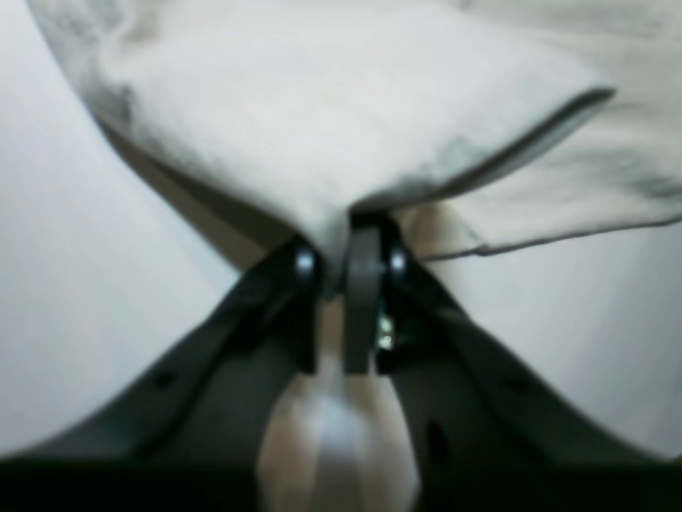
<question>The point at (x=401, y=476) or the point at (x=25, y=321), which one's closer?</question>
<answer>point at (x=25, y=321)</answer>
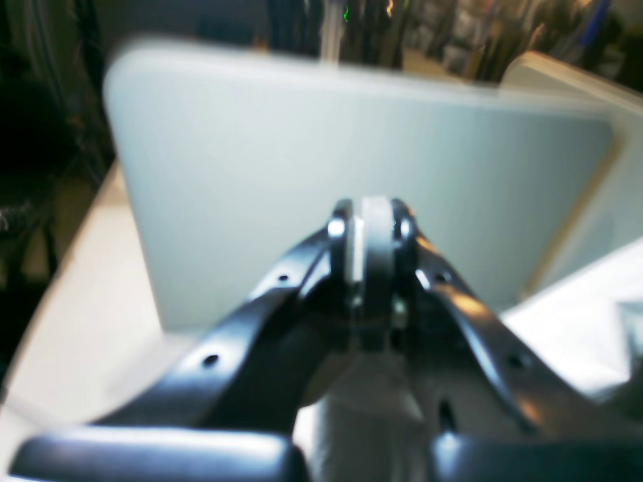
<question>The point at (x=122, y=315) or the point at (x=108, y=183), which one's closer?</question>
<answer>point at (x=122, y=315)</answer>
